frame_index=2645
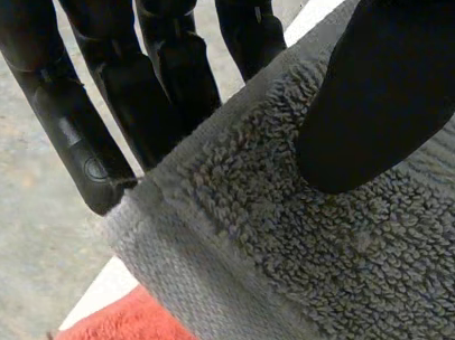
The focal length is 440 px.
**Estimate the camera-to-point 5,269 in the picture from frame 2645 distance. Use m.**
roughly 0.524 m

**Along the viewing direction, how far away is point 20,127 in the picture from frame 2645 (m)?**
roughly 0.515 m

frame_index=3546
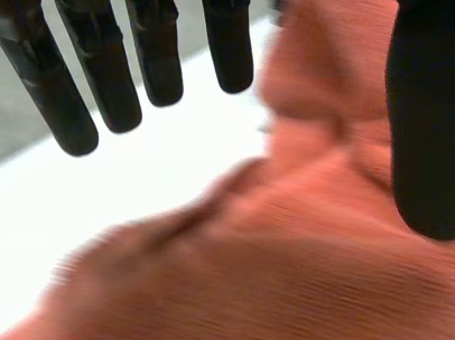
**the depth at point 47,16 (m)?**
roughly 0.703 m

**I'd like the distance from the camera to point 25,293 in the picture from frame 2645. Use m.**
roughly 0.535 m

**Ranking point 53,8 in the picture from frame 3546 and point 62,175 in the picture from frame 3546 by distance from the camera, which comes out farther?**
point 53,8 in the picture from frame 3546

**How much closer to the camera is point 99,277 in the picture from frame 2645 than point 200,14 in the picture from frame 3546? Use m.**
0.335 m

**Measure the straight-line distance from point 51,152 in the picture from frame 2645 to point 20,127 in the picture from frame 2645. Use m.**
roughly 0.043 m

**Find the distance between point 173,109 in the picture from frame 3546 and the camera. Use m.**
roughly 0.571 m

